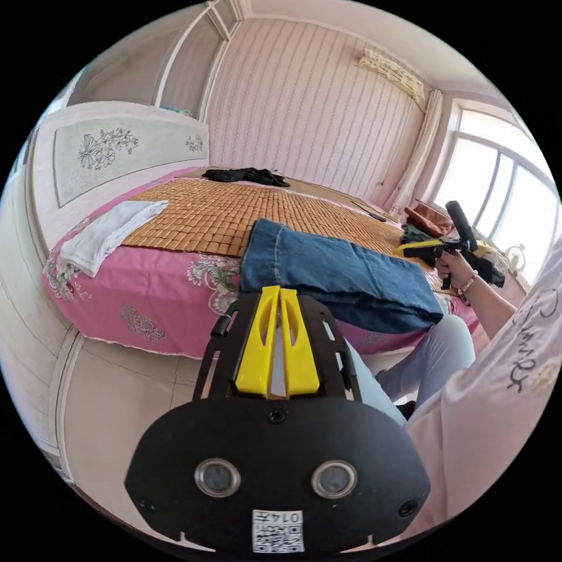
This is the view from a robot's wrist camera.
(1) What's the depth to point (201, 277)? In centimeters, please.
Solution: 32.9 centimeters
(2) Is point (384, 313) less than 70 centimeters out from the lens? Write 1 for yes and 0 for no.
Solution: 1
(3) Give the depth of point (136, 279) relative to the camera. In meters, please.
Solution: 0.293 meters
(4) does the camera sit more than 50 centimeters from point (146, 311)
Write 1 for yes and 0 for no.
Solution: 0
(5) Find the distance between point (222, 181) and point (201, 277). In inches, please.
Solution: 44.6 inches
